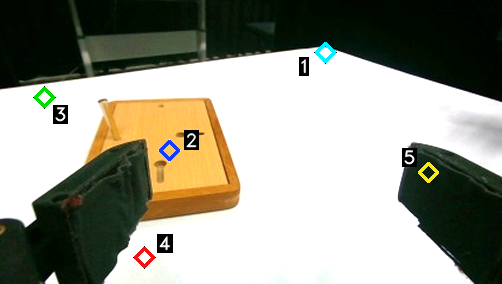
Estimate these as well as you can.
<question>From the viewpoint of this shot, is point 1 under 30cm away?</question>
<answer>no</answer>
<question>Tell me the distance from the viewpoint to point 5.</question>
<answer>Approximately 7.5cm.</answer>
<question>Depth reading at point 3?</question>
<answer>The camera is 34.0cm from point 3.</answer>
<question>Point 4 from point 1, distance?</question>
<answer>Looks like 65.6cm.</answer>
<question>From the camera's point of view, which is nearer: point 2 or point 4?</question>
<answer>Point 4.</answer>
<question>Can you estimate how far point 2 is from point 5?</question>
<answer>Just about 20.6cm.</answer>
